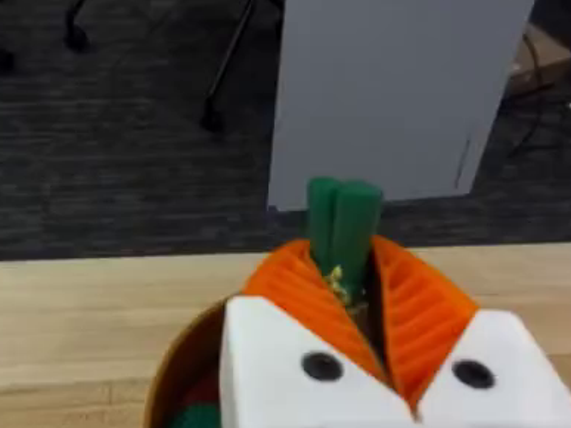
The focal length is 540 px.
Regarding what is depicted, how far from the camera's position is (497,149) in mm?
1662

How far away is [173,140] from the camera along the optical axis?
1.504 m

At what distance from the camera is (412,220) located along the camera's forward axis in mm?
1458

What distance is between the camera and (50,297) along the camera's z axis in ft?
1.106

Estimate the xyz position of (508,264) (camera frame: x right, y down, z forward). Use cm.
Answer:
(16.2, 3.8, 42.2)

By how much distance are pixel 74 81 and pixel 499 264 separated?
4.829 feet

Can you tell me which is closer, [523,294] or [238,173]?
[523,294]

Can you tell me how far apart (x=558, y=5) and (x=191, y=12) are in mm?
1357

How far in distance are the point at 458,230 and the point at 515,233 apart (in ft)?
0.499

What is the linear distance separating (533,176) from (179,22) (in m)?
1.199

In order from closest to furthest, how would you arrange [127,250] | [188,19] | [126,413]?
[126,413]
[127,250]
[188,19]

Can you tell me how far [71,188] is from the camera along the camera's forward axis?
4.446 feet

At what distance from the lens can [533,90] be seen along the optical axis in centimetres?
185.2

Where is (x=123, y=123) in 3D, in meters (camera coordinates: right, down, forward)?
(-0.468, -0.263, 1.514)

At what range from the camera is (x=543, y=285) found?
16.43 inches

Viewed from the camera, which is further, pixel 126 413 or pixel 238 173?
pixel 238 173

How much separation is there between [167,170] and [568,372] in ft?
3.932

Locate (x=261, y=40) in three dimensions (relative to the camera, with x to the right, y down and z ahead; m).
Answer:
(-0.083, -0.579, 1.826)

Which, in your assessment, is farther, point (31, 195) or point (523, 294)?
point (31, 195)

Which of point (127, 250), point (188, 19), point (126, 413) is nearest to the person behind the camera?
point (126, 413)

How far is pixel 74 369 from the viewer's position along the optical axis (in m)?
0.313

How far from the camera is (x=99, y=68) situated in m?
1.629

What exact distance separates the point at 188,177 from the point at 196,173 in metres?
0.028
